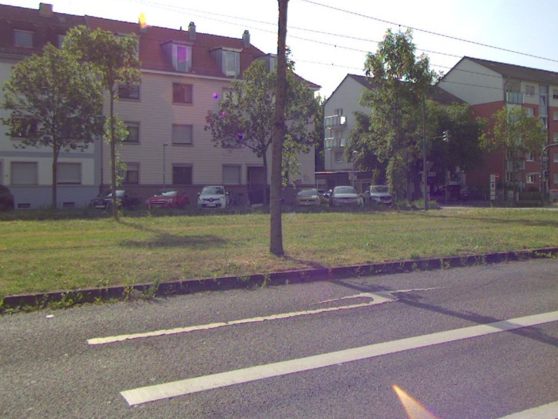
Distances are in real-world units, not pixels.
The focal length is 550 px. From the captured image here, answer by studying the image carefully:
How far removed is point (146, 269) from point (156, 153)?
34.5 m

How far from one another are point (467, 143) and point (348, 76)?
18.8 m

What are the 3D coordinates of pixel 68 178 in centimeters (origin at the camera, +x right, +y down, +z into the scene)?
(-1472, -205, 3772)

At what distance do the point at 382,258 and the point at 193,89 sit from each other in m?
35.6

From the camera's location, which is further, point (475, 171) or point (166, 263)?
point (475, 171)

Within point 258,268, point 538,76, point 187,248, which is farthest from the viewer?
point 538,76

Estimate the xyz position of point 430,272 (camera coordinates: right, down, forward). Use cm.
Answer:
(235, 94, 865)

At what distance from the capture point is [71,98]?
29095 mm

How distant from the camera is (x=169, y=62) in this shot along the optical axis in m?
41.1

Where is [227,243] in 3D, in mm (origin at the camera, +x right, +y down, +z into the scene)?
(-1038, 645, 11166)

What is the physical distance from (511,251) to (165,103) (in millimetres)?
34153

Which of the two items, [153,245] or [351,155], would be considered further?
[351,155]

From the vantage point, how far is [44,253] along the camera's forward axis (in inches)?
366

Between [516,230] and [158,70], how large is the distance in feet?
107

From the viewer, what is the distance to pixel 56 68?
2845 centimetres

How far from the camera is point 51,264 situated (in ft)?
25.7

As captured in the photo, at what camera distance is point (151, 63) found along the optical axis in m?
40.2

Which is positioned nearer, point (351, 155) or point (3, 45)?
point (3, 45)

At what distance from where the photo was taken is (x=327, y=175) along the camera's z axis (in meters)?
71.4

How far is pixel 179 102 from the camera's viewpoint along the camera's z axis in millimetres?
41559

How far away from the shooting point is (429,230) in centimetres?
1387

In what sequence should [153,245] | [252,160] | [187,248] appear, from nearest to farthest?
[187,248] < [153,245] < [252,160]

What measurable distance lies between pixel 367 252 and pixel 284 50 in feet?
12.2
